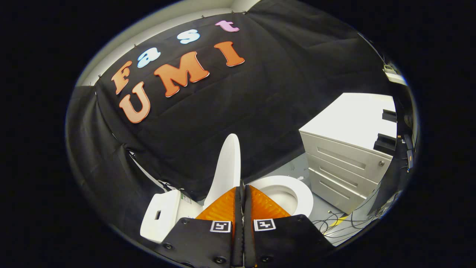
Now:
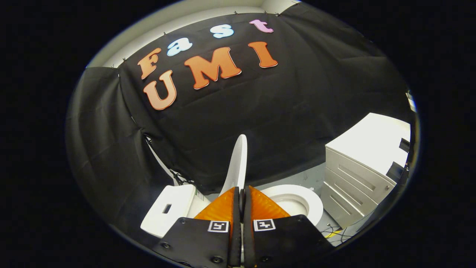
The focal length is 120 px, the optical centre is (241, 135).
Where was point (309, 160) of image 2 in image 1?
[293, 150]
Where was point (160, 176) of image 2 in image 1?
[149, 188]
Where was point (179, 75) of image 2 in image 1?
[151, 86]
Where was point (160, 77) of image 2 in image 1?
[133, 90]
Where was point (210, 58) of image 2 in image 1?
[178, 64]
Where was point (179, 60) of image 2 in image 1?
[149, 70]
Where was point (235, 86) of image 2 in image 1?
[206, 88]
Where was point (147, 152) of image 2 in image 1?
[133, 166]
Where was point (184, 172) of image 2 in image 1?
[172, 181]
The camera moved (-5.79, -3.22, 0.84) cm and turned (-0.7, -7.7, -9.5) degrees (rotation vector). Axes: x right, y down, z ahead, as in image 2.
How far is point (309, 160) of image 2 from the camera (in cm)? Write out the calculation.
Same point in image 1: (293, 150)
Lens distortion: too large to triangulate
Estimated depth ≈ 135.7 cm
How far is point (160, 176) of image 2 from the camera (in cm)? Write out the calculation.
Same point in image 1: (149, 188)
Lens distortion: too large to triangulate
Estimated depth ≈ 108.8 cm
